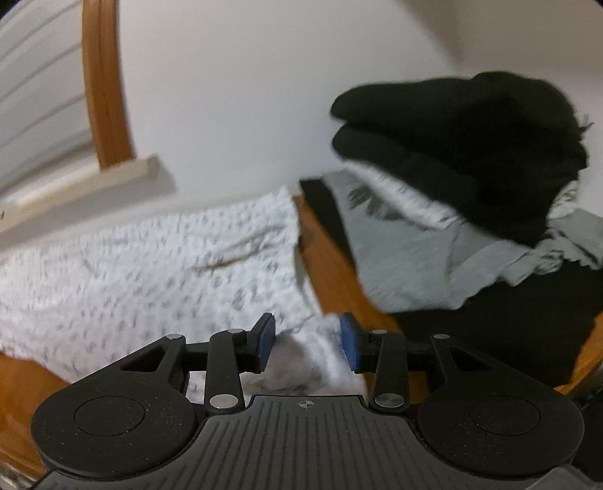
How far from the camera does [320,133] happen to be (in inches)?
17.01

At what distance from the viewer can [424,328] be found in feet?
0.54

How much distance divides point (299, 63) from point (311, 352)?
1.368ft

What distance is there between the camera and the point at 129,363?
66 mm

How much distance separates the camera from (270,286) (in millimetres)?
242

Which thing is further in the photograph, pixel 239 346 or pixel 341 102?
pixel 341 102

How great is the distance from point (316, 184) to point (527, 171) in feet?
1.06

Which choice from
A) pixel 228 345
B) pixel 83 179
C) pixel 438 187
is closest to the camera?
pixel 228 345

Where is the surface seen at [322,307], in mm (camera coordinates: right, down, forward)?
(11, 46, 222)

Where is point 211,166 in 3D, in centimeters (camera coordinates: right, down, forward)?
(-15.5, -13.3, 42.5)

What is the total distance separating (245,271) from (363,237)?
0.12 meters

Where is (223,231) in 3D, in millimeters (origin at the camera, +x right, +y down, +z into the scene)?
(-112, -24, 364)

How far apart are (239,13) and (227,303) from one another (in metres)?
0.42

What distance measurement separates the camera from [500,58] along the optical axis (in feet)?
1.00

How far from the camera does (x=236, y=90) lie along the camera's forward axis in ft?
1.24

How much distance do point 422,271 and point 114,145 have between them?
0.47 m

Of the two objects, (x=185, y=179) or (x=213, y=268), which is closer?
(x=213, y=268)

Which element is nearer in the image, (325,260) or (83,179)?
(325,260)

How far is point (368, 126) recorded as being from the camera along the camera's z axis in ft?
1.04

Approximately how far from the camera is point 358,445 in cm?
4.5

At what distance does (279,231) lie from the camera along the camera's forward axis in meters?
0.30

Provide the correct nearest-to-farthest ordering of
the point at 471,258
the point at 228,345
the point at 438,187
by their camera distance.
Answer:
1. the point at 228,345
2. the point at 471,258
3. the point at 438,187

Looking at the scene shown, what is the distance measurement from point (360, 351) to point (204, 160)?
41.6 centimetres
